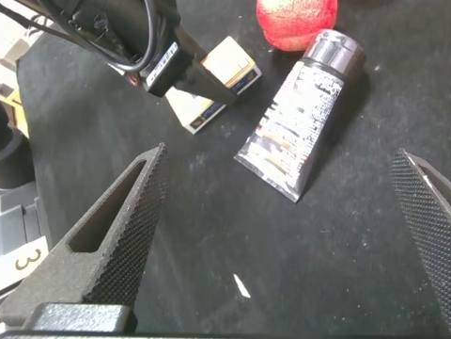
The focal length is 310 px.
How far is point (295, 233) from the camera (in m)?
0.24
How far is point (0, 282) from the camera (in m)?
0.40
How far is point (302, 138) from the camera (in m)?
0.24
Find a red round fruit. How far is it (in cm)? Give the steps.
Position in the image: (298, 22)
Edge pixels: (260, 25), (334, 25)
Span in pixels = 334 - 260 = 74 px
Physical span ≈ 6.5 cm
Distance from the camera = focal length · physical span / span in pixels = 310 · 6.5 / 74 = 27.2 cm
